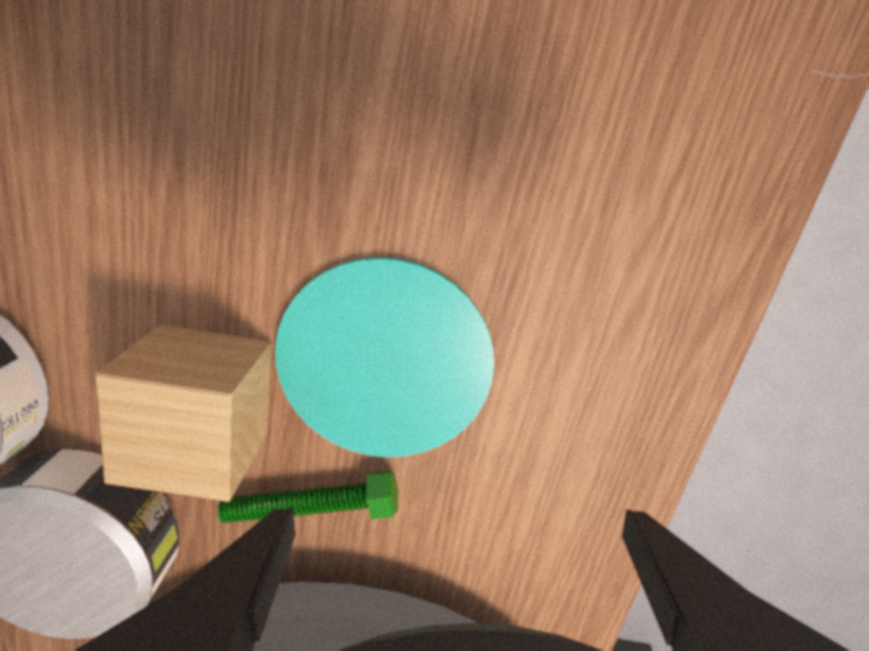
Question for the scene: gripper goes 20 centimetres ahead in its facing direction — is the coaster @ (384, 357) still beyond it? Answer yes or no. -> No
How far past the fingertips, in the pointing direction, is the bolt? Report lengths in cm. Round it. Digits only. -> 10
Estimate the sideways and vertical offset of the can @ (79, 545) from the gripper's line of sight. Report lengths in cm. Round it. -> 15 to the left, 8 down
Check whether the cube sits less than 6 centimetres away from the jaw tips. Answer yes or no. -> No
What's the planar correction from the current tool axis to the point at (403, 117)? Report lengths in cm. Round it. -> 2 to the left, 8 up
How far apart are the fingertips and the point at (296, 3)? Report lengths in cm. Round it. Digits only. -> 17
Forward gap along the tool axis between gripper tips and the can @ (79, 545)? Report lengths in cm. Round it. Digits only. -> 8
